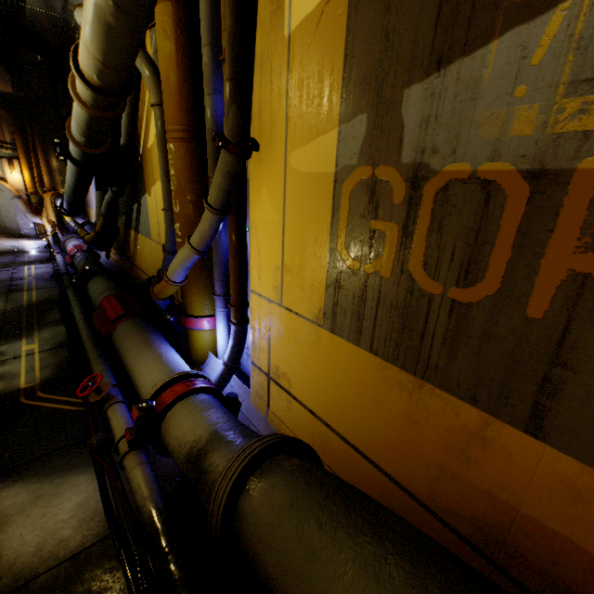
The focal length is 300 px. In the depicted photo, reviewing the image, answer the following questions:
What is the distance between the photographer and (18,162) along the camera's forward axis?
1600 cm

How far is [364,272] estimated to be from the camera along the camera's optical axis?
237cm

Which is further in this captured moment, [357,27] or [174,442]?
[174,442]

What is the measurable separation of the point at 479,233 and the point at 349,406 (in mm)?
1859

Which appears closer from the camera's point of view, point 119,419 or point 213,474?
point 213,474

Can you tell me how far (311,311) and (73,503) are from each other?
10.6 ft

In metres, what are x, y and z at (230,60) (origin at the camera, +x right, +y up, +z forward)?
(-0.56, 1.99, 2.51)

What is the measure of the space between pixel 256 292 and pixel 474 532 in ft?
9.59

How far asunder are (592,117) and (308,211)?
186cm

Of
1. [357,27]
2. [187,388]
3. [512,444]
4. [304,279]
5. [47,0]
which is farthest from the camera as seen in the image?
[47,0]

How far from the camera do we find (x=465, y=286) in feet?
5.91

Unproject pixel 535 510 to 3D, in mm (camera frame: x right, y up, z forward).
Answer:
(1395, -1249, 1733)

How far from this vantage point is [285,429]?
3.76 m

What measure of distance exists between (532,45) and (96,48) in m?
3.72

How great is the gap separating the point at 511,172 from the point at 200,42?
4.28 metres

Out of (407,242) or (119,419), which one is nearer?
(407,242)

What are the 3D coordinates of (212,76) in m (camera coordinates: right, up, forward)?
(-1.07, 2.77, 3.73)

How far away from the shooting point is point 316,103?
2414 millimetres

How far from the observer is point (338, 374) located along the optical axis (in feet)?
9.27

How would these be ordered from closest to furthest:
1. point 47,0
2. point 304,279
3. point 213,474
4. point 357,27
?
point 357,27, point 213,474, point 304,279, point 47,0

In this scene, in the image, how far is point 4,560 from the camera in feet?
8.66

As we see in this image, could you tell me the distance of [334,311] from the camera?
271 centimetres

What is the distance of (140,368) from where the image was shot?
4293 millimetres
